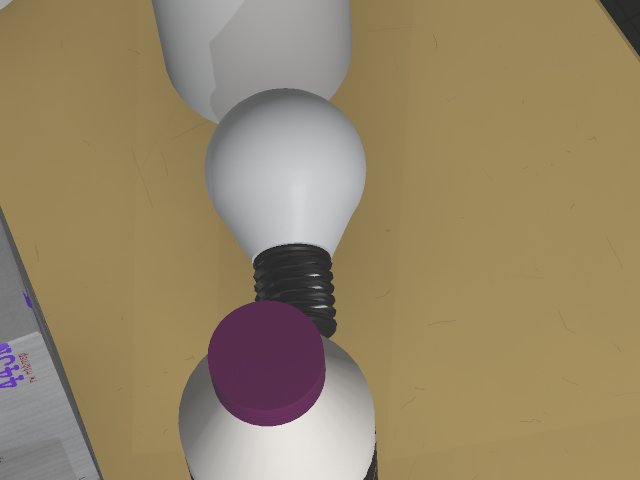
Operator: Estimate the distance between the camera and the bottle at column 276, row 403. I need it in m.
Robot: 0.611 metres
Operator: Is the spot at column 49, row 411 less than 1 metre away from where the picture was taken? Answer yes or no.
Robot: yes
Operator: Range to the bulb at column 288, row 192? I need it in m.
Robot: 0.760 metres
Operator: If you stretched a string from the spot at column 226, row 13 straight to the bulb at column 288, row 192, how long would it be? I need it in m.
Robot: 0.060 metres
Operator: Depth of the spot at column 222, row 458 from the viewer? I need it in m.
Robot: 0.643 metres
Operator: Determine whether the spot at column 180, row 375 is positioned at a distance of less than 0.5 metres from the camera. Answer yes or no.
Robot: no
Operator: Judging from the image, how far is the bottle at column 276, row 403 from the spot at column 49, row 411? I need it in m.
Robot: 0.063 metres
Operator: Along the viewing direction, how far away is the spot at column 209, row 356? I need it in m.
Robot: 0.617 metres
